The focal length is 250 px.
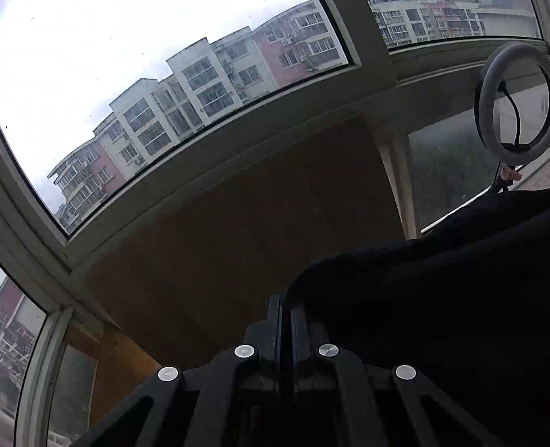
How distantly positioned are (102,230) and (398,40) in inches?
22.16

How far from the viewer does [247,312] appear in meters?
0.358

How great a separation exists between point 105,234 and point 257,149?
9.78 inches

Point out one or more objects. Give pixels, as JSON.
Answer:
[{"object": "brown wooden board", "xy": [251, 221]}, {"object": "stand", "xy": [519, 104]}, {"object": "large pale-framed window", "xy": [372, 44]}]

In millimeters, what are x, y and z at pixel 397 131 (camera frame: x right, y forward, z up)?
(178, 316, 139)

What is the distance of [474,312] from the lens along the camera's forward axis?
0.391 ft

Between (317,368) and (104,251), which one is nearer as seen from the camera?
(317,368)

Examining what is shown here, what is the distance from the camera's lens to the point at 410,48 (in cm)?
29.1

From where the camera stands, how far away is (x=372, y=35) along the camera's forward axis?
0.249 meters

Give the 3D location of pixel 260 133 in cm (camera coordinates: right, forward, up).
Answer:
(-1.9, 29.0, 11.1)

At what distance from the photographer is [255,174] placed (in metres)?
0.292

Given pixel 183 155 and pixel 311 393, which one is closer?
pixel 311 393

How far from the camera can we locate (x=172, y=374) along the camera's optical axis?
62 mm

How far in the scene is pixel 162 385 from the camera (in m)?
0.056

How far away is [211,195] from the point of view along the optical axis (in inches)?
11.61

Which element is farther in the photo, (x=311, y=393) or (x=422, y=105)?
(x=422, y=105)

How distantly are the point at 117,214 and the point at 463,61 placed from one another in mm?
649

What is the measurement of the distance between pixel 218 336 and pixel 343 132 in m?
0.358
